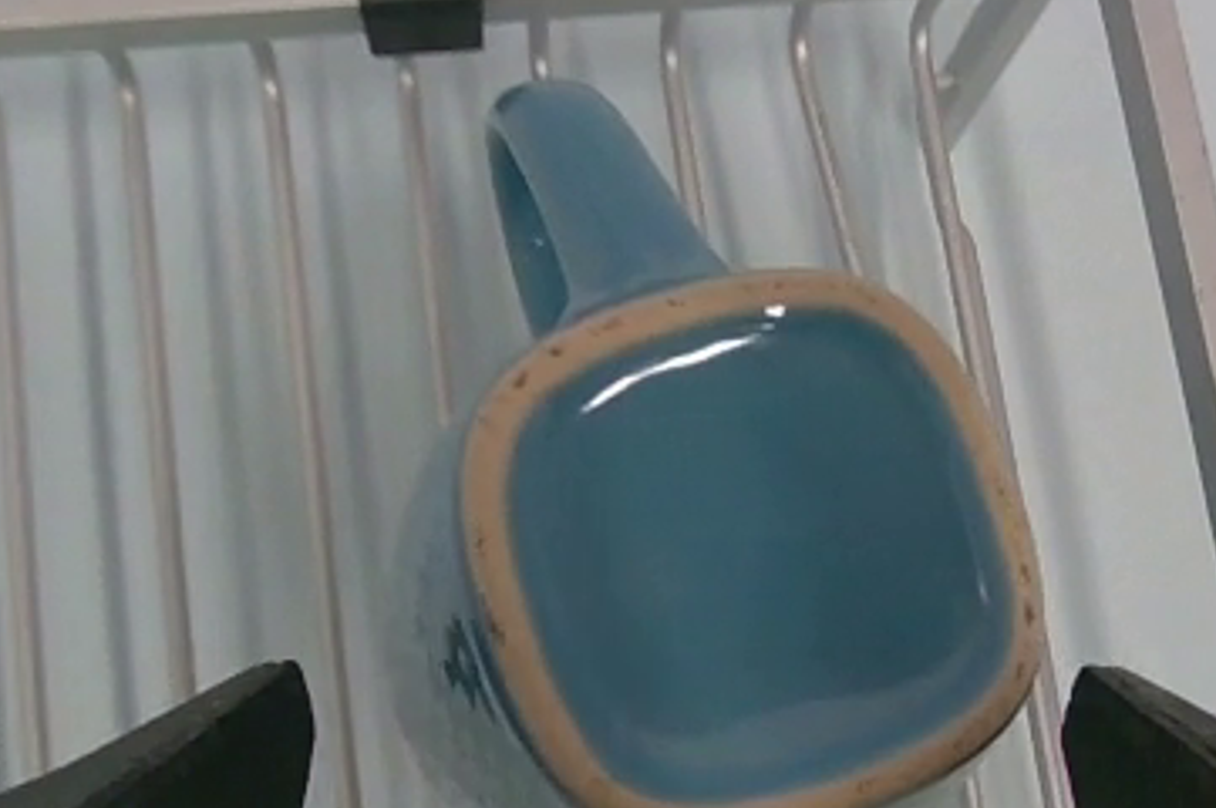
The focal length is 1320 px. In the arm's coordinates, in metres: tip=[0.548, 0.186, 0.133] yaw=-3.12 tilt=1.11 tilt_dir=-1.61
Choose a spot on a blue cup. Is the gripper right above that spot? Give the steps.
Blue cup: pixel (715, 637)
Going straight down, the gripper lands at: (684, 695)
Offset right in the image: about 0.000 m
Offset up in the image: about 0.001 m
Image right, in the arm's axes = (cos(yaw), sin(yaw)) = (cos(-3.12), sin(-3.12)) = (-1.000, -0.022)
Image up, in the arm's axes = (-sin(yaw), cos(yaw)) = (0.022, -1.000)
Move = offset right * image right + offset up * image up = 0.000 * (-1.000, -0.022) + 0.001 * (0.022, -1.000) = (0.000, -0.001) m
Goal = tip + move = (0.548, 0.186) + (0.000, -0.001) = (0.548, 0.185) m
Distance to move = sqrt(0.000^2 + (-0.001)^2) = 0.001 m
Lined up (within 0.02 m)? 0.001 < 0.02, so yes
